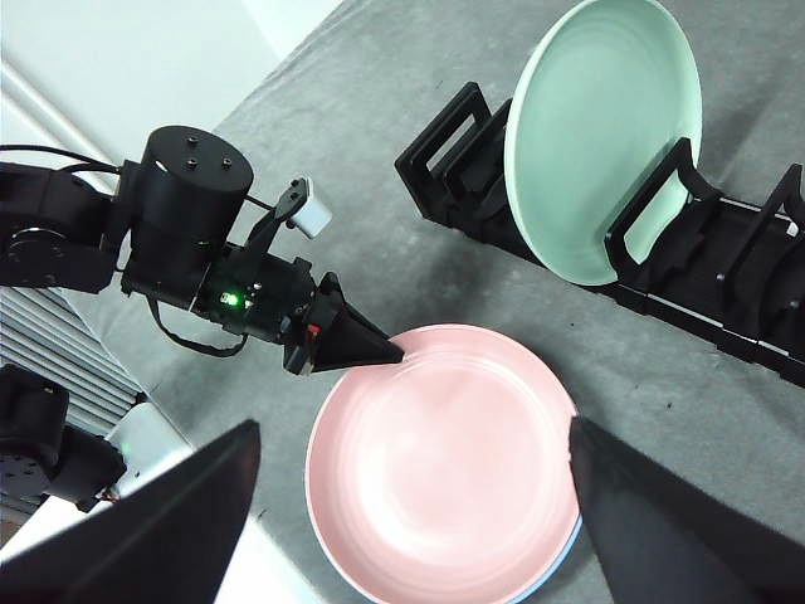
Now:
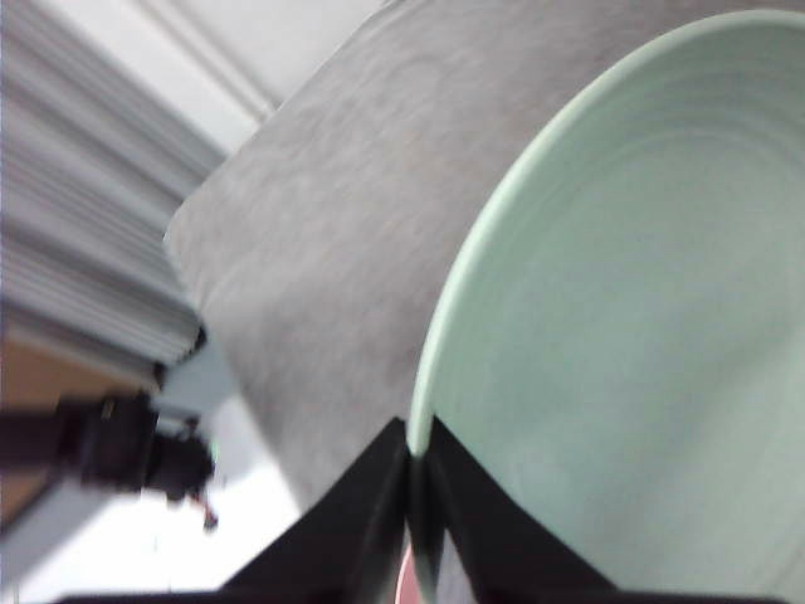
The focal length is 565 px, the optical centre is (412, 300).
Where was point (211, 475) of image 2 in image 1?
[123, 474]
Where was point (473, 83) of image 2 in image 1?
[340, 121]
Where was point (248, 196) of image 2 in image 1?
hidden
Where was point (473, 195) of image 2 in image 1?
[350, 193]
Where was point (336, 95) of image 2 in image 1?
hidden
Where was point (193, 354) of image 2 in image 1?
hidden
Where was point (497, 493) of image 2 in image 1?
on the gripper
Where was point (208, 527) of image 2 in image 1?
hidden
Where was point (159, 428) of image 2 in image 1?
[67, 419]
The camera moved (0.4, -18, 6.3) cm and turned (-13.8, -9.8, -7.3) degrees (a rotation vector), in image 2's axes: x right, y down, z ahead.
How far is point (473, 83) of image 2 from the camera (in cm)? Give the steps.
Same point in image 1: (340, 121)
Lens distortion: small
Without the rotation = (340, 121) rotated by (13.8, 9.8, 7.3) degrees = (470, -46)
Shift in y = -46 − 83 = -129 px
Pixels from centre = -46 − 300 = -346 px
Depth = (focal length × move down − pixels from centre × move ahead) / shift = (565 × (-18) − (-346) × 6.3) / (-129) = (-10170 − (-2179.8)) / (-129) = -7990.2 / (-129) = 61.9 cm
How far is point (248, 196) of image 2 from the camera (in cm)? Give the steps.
Same point in image 1: hidden, so can't triangulate
Depth ≈ 73.0 cm
